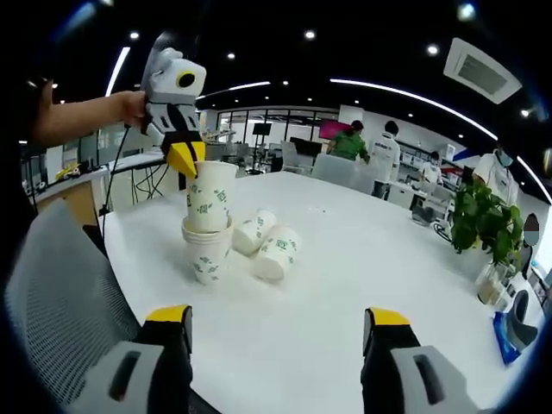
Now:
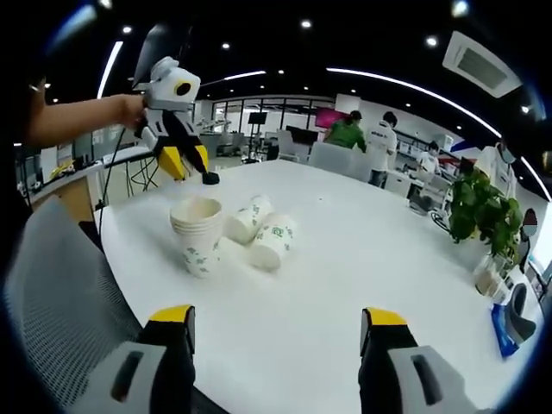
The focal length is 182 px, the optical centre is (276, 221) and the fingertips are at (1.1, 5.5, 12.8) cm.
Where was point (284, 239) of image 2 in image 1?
[288, 251]
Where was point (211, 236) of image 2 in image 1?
[218, 247]
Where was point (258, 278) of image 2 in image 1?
[262, 288]
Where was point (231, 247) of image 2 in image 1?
[236, 257]
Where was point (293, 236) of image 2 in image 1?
[297, 249]
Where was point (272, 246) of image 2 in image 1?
[276, 258]
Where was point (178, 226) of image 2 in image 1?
[187, 234]
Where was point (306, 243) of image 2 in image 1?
[310, 255]
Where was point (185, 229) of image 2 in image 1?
[193, 238]
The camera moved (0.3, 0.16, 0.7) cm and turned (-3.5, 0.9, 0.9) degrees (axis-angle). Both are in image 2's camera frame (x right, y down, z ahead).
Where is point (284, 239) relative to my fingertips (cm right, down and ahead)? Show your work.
In image 1: (288, 251)
Lens distortion: small
Corrected for the turn = (288, 251) rotated by (3.5, -0.9, -0.9) degrees = (285, 239)
Disparity in x = 285 - 284 = 1 px, too small to triangulate
Depth: about 28.1 cm
Right of the camera = (x - centre x) * depth / focal length = (284 - 276) * 28.1 / 182 = 1.2 cm
Down from the camera = (y - centre y) * depth / focal length = (239 - 221) * 28.1 / 182 = 2.8 cm
From the fingertips = (right, down, depth) - fingertips = (1.2, 2.8, 28.1) - (1.1, 5.5, 12.8) = (0.1, -2.7, 15.3) cm
Between the fingers? no
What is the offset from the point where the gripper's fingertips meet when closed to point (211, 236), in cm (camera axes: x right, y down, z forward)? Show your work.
In image 1: (218, 247)
Lens distortion: small
Corrected for the turn = (218, 247) rotated by (3.5, -0.9, -0.9) degrees = (216, 237)
Disparity in x = 216 - 211 = 5 px, too small to triangulate
Depth: about 22.1 cm
Right of the camera: about -8.3 cm
Down from the camera: about 1.9 cm
From the fingertips = (right, down, depth) - fingertips = (-8.3, 1.9, 22.1) - (1.1, 5.5, 12.8) = (-9.4, -3.6, 9.3) cm
Between the fingers? no
